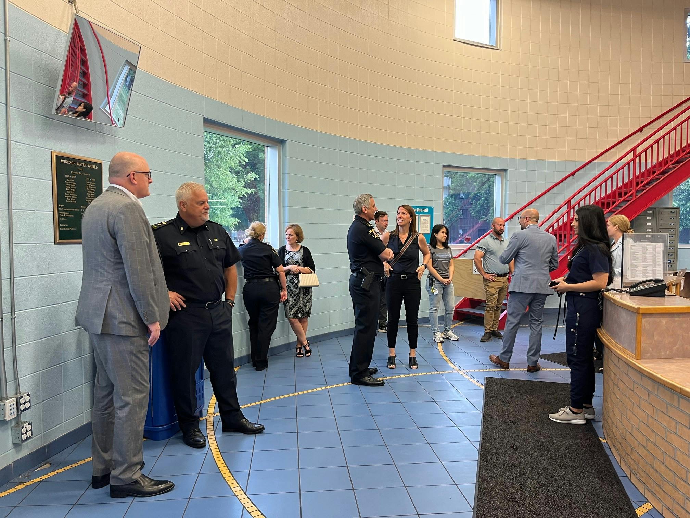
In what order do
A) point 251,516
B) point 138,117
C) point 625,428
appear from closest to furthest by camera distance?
point 251,516 < point 625,428 < point 138,117

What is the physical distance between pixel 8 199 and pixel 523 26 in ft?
29.6

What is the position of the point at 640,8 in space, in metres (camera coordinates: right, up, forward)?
(5.73, 4.85, 9.40)

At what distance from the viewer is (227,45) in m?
5.34

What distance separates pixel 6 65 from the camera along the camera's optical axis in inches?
116

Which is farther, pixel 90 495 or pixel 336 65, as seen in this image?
pixel 336 65

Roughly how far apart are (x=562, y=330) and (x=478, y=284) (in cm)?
151

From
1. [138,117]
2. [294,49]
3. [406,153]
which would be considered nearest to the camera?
[138,117]

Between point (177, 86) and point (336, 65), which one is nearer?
point (177, 86)

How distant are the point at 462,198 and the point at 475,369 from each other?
4276 mm

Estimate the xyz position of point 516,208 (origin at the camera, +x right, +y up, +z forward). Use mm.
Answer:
(3223, 942, 9109)

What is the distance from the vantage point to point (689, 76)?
9516 millimetres

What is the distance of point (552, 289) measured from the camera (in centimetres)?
478

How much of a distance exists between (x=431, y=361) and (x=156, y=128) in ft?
13.0

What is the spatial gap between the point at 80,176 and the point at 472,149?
6.88m

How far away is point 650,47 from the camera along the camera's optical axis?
9445 millimetres

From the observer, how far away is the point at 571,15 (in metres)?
9.23

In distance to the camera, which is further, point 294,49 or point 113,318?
point 294,49

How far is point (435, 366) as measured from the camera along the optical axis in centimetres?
566

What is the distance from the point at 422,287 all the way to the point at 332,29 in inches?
168

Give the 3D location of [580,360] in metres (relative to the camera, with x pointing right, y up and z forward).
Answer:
(1.86, -0.80, 3.82)

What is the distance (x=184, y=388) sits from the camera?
353cm

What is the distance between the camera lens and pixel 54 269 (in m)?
3.38
